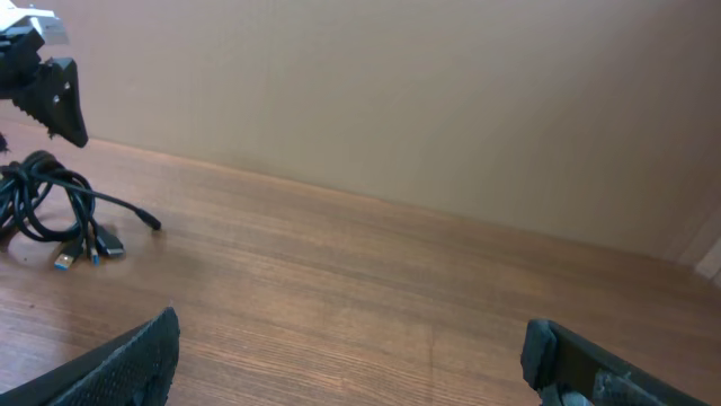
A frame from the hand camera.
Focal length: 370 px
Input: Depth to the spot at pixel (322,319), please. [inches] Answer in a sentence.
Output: From where the picture was taken, the spot at pixel (322,319) is about 13.9 inches away.
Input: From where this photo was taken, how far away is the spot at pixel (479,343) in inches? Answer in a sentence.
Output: The estimated depth of the spot at pixel (479,343) from the camera is 14.3 inches.
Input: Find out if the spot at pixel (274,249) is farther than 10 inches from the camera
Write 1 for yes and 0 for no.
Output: 1
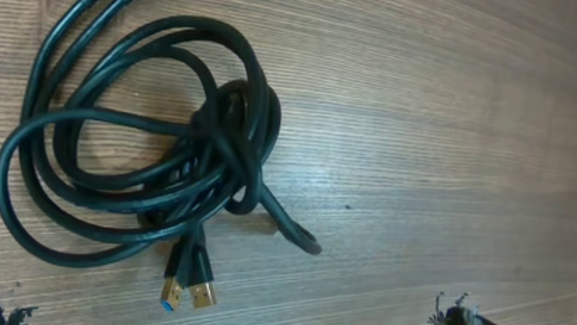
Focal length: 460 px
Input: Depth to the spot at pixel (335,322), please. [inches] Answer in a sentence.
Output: From where the picture was taken, the spot at pixel (335,322) is about 13.5 inches away.
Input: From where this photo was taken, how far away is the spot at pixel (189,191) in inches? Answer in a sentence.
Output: The estimated depth of the spot at pixel (189,191) from the camera is 6.5 inches.
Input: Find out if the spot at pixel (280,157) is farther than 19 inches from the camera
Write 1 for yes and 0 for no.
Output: 0
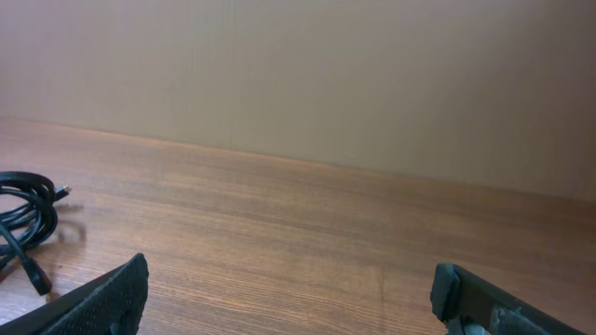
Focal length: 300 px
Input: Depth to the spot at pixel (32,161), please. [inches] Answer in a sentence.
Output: From where the picture was taken, the spot at pixel (32,161) is about 20.6 inches away.
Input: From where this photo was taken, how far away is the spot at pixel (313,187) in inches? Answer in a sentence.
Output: The estimated depth of the spot at pixel (313,187) from the camera is 21.0 inches.
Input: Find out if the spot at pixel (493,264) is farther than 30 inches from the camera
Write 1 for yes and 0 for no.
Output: 0
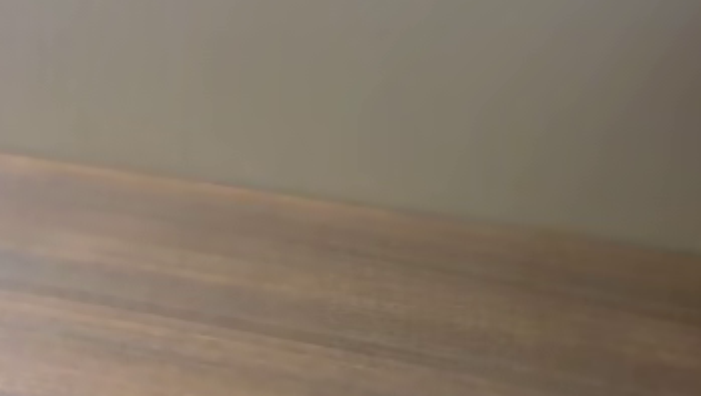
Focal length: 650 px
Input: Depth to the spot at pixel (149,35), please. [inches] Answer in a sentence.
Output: From where the picture was taken, the spot at pixel (149,35) is about 23.6 inches away.
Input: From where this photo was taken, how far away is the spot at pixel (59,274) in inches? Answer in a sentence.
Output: The estimated depth of the spot at pixel (59,274) from the camera is 18.2 inches.
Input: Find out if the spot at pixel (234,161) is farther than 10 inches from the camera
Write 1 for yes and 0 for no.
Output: 1
